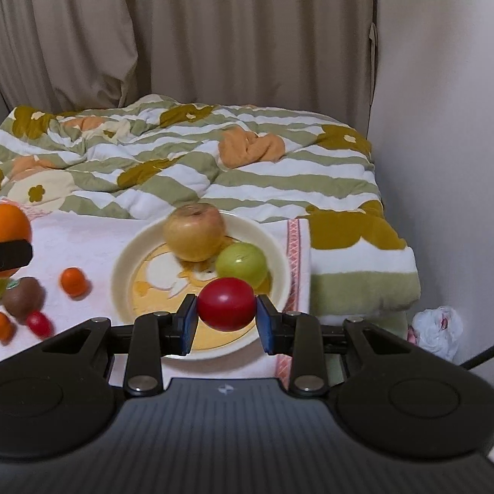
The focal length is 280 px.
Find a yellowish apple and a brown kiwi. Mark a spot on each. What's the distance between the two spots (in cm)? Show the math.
Yellowish apple: at (194, 236), depth ≈ 31.2 cm
Brown kiwi: at (23, 302), depth ≈ 28.1 cm
Offset in the image plane ≈ 23.3 cm
Depth offset = 31.2 - 28.1 = 3.1 cm
Distance = √(offset in the image plane² + depth offset²) = √(23.3² + 3.1²) = 23.5 cm
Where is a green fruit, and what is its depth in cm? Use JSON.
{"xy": [242, 266], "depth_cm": 28.8}
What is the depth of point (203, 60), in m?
1.220
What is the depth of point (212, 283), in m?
0.143
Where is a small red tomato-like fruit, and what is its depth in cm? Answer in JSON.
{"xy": [39, 323], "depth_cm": 27.1}
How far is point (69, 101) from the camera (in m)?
1.301
